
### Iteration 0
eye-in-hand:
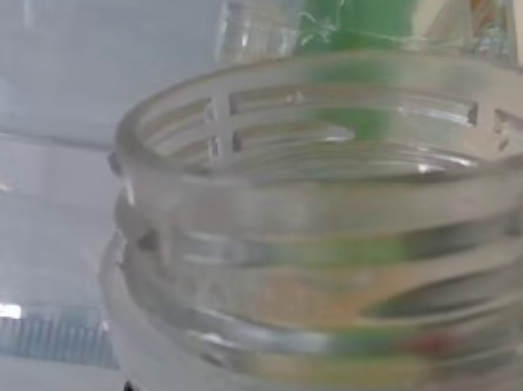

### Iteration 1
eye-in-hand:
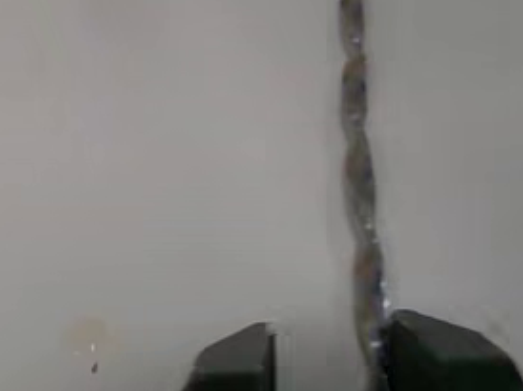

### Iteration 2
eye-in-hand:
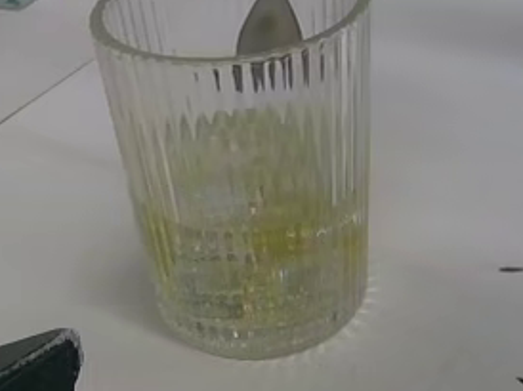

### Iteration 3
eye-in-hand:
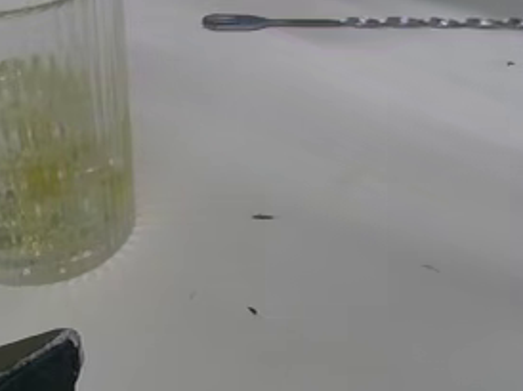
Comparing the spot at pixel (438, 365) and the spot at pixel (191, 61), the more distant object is the spot at pixel (191, 61).
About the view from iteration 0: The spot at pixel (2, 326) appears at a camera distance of 14 inches.
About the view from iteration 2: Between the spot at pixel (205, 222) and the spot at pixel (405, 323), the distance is 3 inches.
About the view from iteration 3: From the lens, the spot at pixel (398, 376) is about 9 inches away.
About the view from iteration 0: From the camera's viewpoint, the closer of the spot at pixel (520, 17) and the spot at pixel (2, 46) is the spot at pixel (520, 17).
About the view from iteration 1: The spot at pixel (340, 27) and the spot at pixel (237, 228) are 2 inches apart.
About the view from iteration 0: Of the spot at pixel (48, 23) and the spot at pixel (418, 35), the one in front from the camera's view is the spot at pixel (418, 35).
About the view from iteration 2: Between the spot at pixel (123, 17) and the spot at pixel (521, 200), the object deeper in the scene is the spot at pixel (521, 200).
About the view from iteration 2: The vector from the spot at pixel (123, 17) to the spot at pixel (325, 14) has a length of 2 inches.
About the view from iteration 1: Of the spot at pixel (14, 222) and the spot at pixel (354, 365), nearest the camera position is the spot at pixel (354, 365).
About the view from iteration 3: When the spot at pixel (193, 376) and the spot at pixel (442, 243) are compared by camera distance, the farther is the spot at pixel (442, 243).
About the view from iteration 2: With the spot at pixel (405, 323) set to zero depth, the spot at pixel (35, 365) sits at -5 inches.
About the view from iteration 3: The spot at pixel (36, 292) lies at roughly 9 inches from the camera.
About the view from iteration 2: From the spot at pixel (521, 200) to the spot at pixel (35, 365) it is 8 inches.
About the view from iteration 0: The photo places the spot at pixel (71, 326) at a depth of 14 inches.
